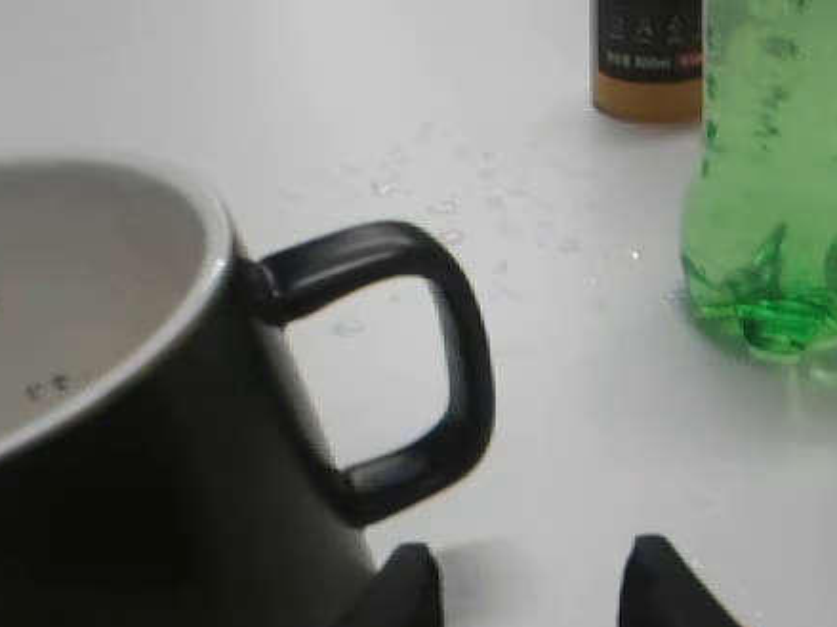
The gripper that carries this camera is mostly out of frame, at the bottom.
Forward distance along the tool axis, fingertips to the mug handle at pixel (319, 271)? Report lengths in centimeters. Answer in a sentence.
Projected onto the approach axis, the distance from the fingertips to the mug handle at pixel (319, 271) comes to 2.7 centimeters.
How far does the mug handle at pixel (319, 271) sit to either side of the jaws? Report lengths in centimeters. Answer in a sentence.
Compared with the fingertips, the mug handle at pixel (319, 271) sits off to the side by 2.9 centimeters left.
